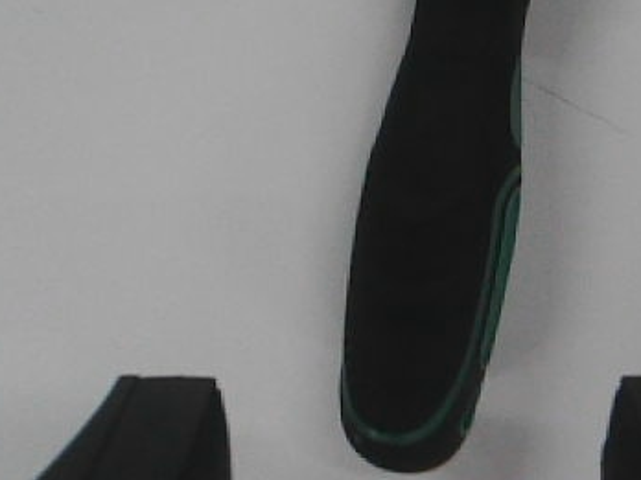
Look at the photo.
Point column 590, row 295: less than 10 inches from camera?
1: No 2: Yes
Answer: 2
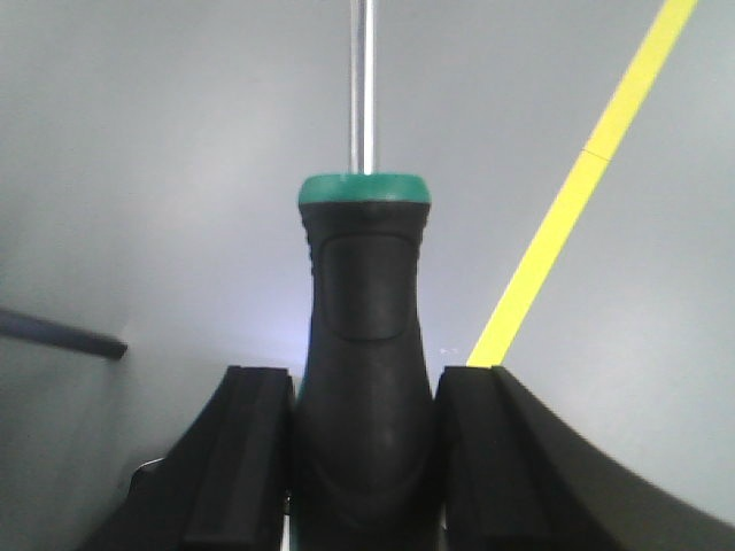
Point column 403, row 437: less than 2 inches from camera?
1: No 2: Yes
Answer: 1
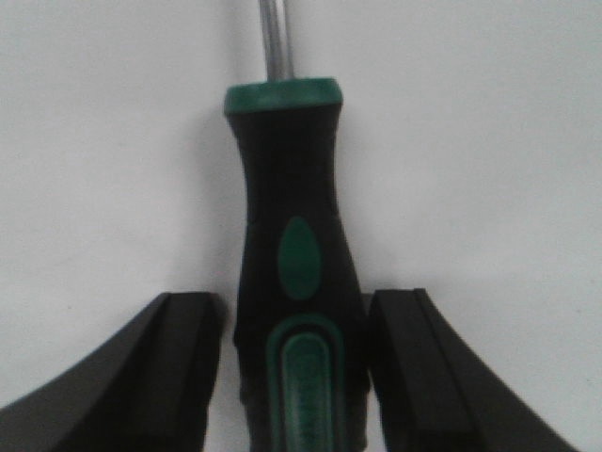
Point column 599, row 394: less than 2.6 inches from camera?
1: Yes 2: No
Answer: 2
